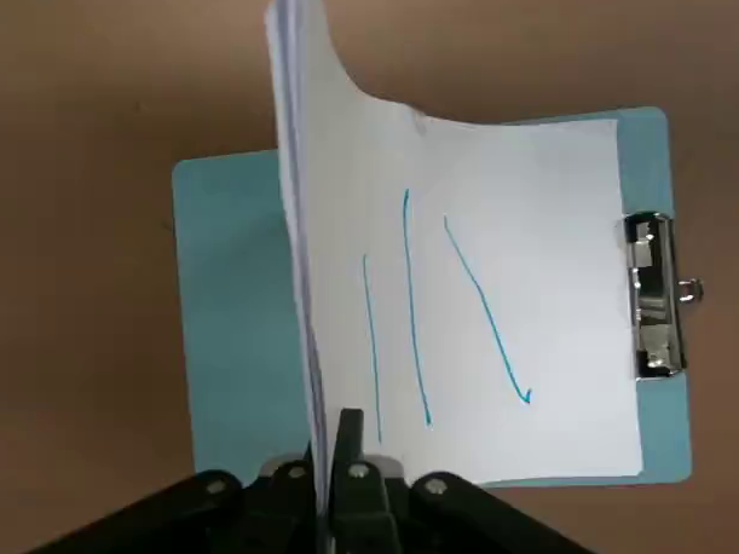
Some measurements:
Along the camera's viewing axis, the point at (694, 108) is 275 millimetres out.
The paper located at (547, 228) has a depth from the camera of 282 millimetres.
Comparing the point at (301, 121) with the clip located at (656, 303), the nearer to the camera is the point at (301, 121).
